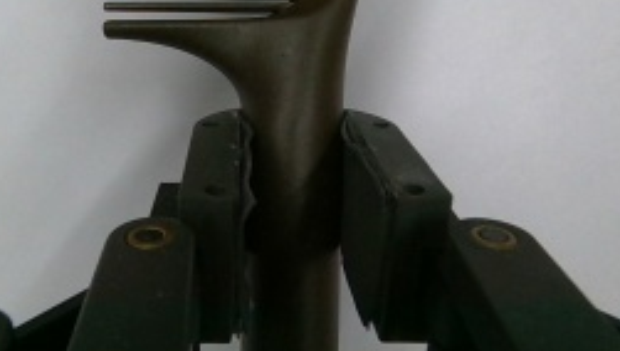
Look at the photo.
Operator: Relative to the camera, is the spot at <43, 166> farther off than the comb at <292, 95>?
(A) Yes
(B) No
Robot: (A) Yes
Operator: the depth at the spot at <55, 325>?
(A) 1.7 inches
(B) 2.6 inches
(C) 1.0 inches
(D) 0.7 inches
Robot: (B) 2.6 inches
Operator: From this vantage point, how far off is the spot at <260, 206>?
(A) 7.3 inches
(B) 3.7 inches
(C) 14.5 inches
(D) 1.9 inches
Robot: (B) 3.7 inches
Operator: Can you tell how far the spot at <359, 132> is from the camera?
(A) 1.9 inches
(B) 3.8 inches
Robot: (B) 3.8 inches
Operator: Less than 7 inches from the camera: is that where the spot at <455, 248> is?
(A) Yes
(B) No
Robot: (A) Yes
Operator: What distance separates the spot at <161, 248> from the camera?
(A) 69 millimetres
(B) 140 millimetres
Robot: (A) 69 millimetres
